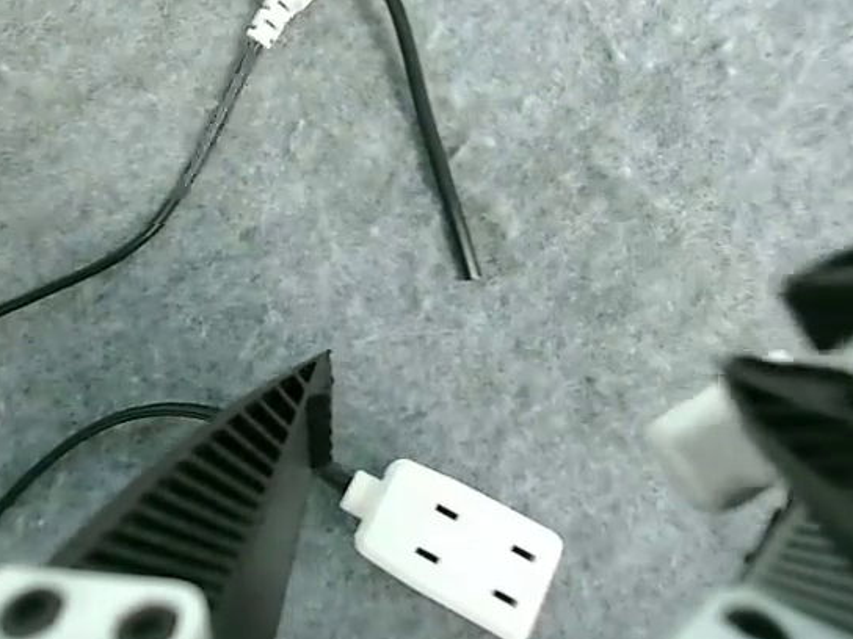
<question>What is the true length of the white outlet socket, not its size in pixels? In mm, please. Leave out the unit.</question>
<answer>56</answer>
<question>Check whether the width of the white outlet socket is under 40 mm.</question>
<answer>Yes</answer>
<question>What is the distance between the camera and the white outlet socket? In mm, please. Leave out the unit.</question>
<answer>180</answer>
